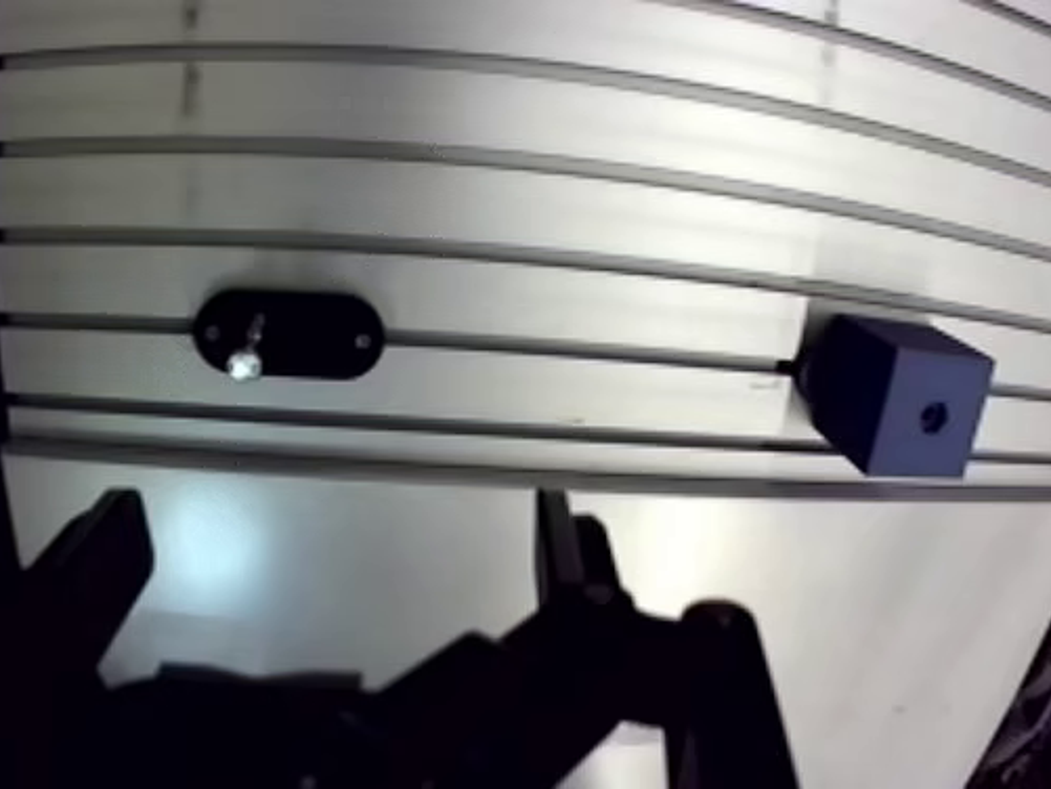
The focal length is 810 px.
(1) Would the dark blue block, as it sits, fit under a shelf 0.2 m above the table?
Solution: Yes.
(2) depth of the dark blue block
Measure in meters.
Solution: 0.391 m.
